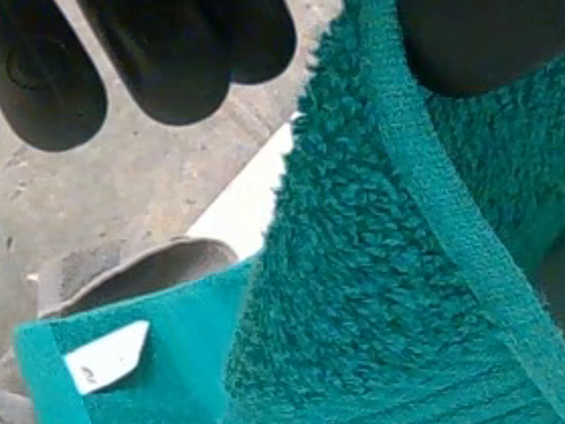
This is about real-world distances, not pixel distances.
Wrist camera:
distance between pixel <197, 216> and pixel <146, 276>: 0.16 metres
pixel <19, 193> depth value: 0.62 metres
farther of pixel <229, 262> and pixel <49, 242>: pixel <49, 242>
